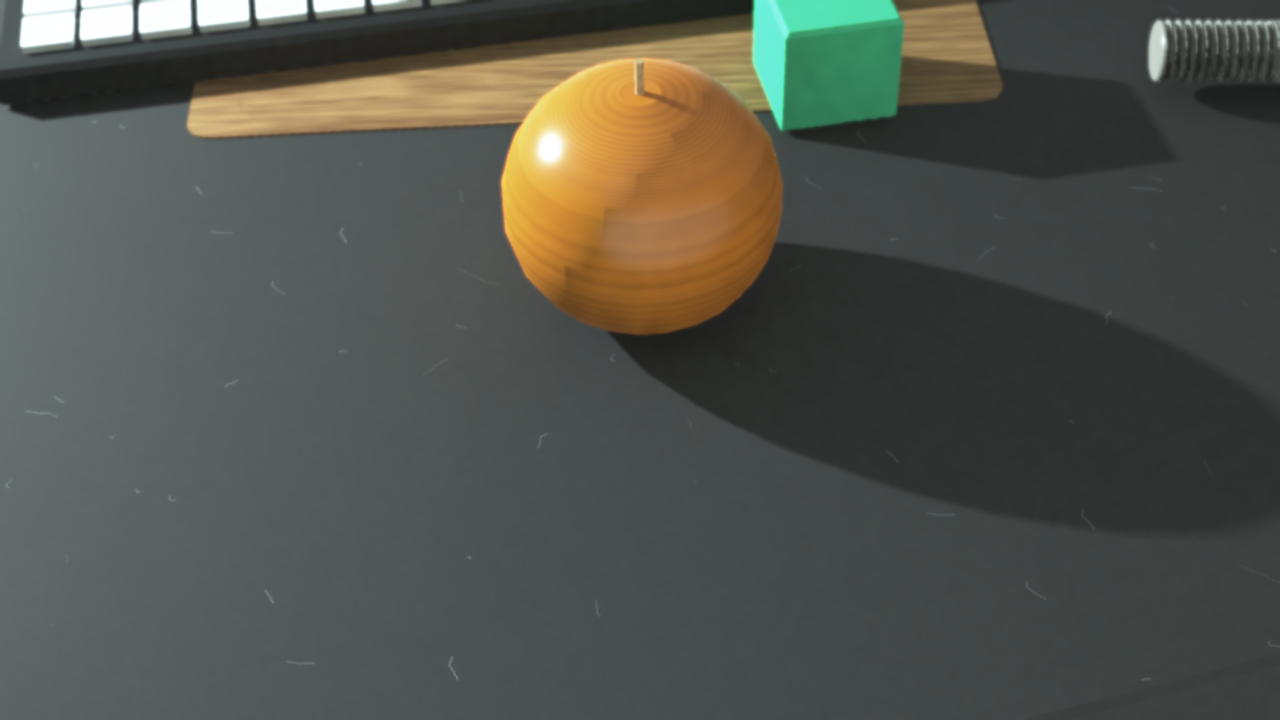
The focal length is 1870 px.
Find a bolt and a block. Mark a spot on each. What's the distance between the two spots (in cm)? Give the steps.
Bolt: pixel (1215, 51), depth ≈ 58.7 cm
Block: pixel (828, 59), depth ≈ 57.6 cm
Difference across the image ≈ 12.2 cm
Depth difference = 58.7 - 57.6 = 1.1 cm
Straight-line distance = √(difference across the image² + depth difference²) = √(12.2² + 1.1²) = 12.2 cm
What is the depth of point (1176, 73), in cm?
59.2
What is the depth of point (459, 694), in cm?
44.4
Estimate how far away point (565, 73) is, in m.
0.618
